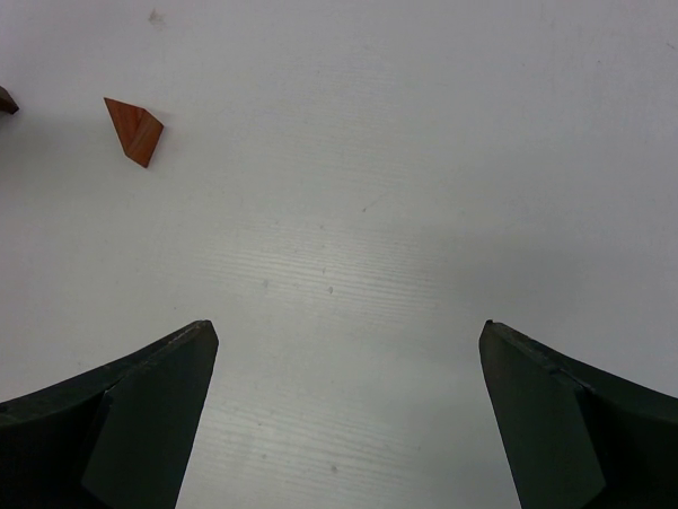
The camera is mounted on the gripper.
[INFO] the block at pixel <139, 129> left-right relation to gripper: left
[INFO] forward gap from fingertips along the tool axis to the block at pixel <139, 129> (centimeters): 24.1
